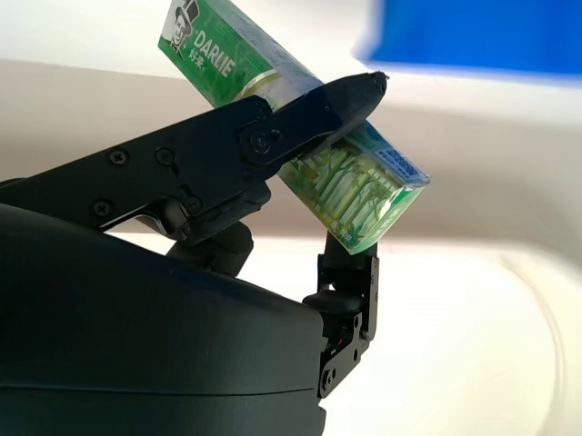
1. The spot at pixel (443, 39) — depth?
Roughly 23.2 cm.
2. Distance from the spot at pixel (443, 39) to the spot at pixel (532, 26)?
About 6.3 cm apart.
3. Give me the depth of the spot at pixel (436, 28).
Roughly 23.1 cm.
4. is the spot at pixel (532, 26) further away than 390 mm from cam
No.
